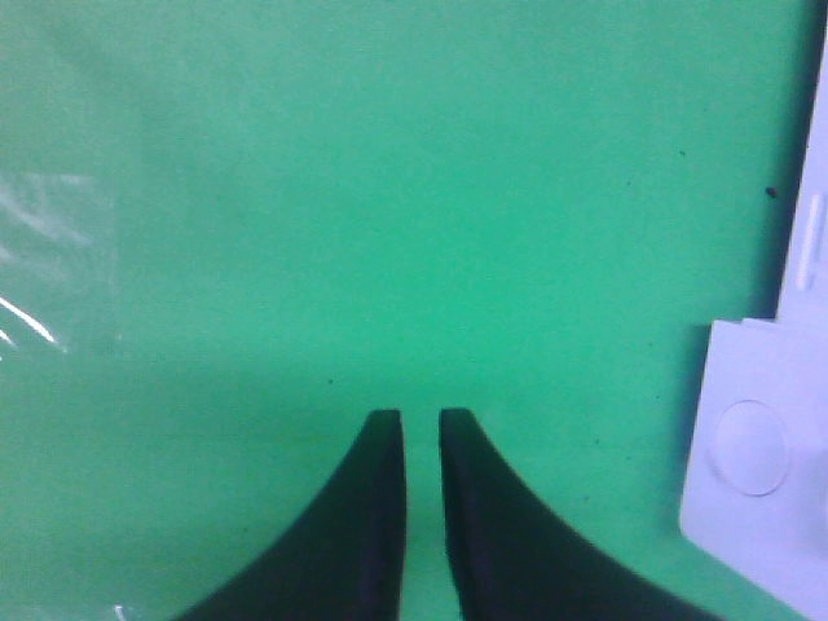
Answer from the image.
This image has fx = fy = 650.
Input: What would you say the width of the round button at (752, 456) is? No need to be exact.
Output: 3 cm
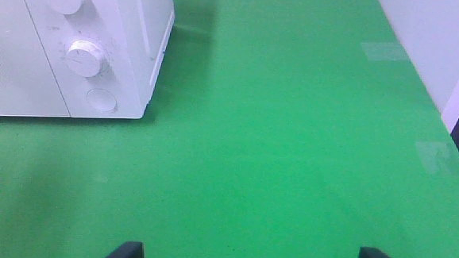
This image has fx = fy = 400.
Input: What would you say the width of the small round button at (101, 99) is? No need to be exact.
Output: 3 cm
